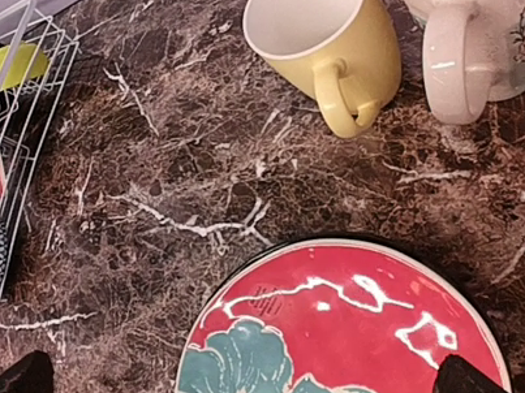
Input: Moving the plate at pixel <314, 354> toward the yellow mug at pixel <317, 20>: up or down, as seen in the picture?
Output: Up
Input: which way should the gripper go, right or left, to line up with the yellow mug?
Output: Right
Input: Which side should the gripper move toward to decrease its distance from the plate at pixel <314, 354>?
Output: Right
